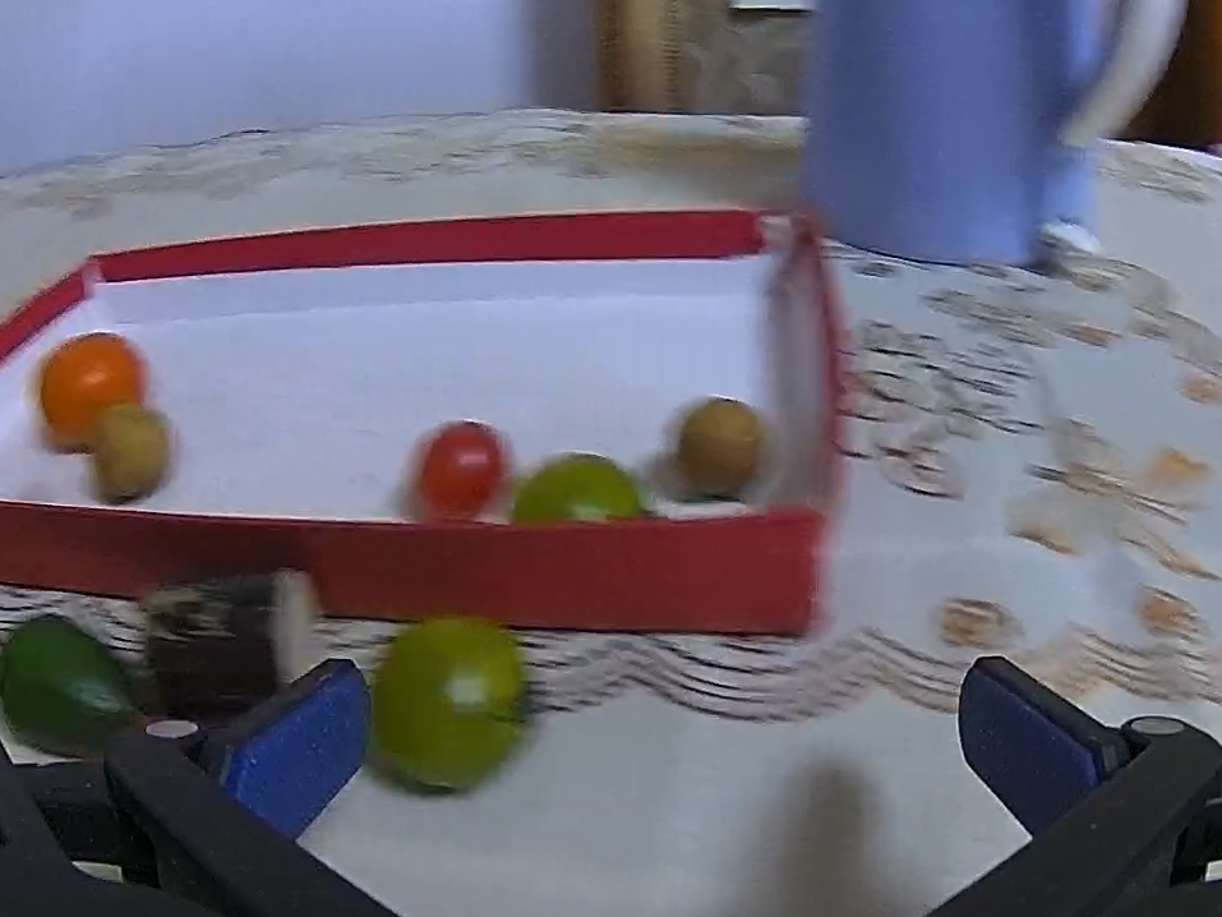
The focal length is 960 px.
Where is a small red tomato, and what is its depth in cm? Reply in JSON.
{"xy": [461, 469], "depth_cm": 24.5}
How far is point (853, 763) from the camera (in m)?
0.181
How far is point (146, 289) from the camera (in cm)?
37.5
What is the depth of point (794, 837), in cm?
16.7
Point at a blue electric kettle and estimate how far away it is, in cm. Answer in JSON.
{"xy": [965, 82], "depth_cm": 36.9}
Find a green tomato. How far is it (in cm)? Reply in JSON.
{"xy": [447, 682], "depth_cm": 16.8}
